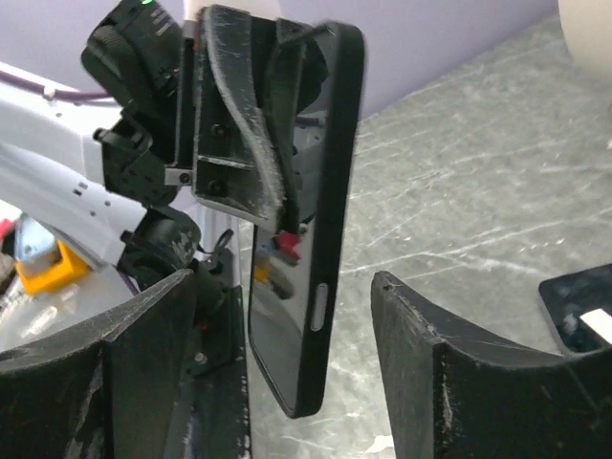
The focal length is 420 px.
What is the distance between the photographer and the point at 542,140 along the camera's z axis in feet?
1.527

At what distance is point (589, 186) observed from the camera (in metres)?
0.392

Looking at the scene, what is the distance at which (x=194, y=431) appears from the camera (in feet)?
1.324

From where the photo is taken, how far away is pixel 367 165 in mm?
596

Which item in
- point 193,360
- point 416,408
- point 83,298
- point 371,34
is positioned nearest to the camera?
point 416,408

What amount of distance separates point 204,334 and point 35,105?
29.3 cm

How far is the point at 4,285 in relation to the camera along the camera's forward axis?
1.387m

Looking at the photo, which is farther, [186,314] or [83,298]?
[83,298]

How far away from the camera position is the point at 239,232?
2.079ft

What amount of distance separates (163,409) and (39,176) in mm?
370

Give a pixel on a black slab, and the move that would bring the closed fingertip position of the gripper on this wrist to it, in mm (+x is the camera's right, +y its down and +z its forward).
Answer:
(599, 320), offset (218, 47, 149)

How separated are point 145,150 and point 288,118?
0.170 meters

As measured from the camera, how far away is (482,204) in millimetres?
441

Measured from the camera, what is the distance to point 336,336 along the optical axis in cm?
41.0

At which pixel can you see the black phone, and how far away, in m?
(321, 191), 0.161 m

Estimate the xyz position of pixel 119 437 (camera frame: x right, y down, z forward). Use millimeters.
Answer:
(-39, 44, 86)

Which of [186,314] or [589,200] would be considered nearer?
[186,314]

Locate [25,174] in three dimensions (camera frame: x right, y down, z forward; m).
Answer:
(-0.269, -0.053, 0.389)

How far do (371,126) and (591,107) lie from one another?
0.983 feet
